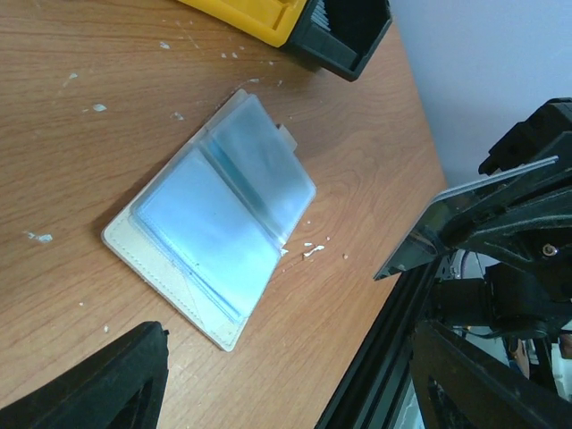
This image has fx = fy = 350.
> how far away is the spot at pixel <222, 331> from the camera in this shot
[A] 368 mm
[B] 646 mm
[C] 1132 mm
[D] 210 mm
[D] 210 mm
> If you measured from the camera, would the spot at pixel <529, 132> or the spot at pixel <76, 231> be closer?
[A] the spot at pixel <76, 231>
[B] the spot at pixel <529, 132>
[A] the spot at pixel <76, 231>
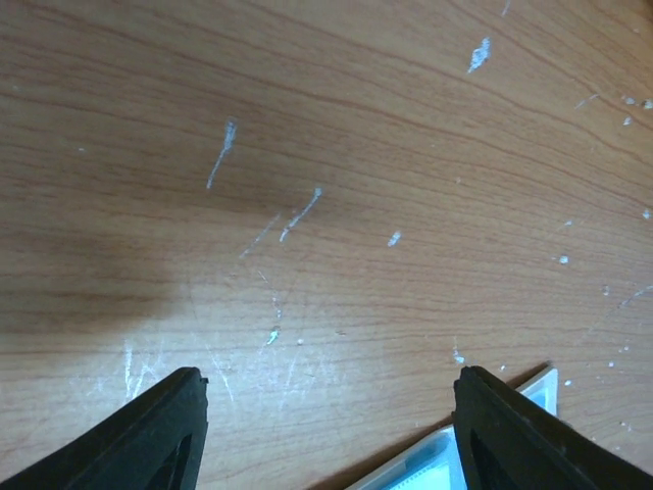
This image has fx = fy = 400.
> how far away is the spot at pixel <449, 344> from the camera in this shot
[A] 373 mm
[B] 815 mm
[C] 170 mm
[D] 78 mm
[C] 170 mm
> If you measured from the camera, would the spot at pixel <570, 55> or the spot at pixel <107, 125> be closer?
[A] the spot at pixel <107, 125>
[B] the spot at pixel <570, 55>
[A] the spot at pixel <107, 125>
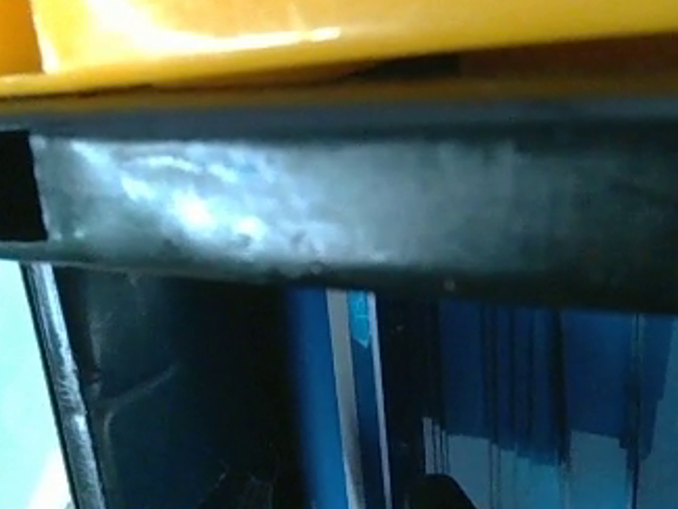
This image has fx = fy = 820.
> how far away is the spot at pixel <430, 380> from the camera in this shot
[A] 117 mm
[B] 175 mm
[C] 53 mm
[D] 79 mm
[A] 117 mm
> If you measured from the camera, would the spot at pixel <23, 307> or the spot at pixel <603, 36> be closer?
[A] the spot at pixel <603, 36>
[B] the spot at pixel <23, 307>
[A] the spot at pixel <603, 36>
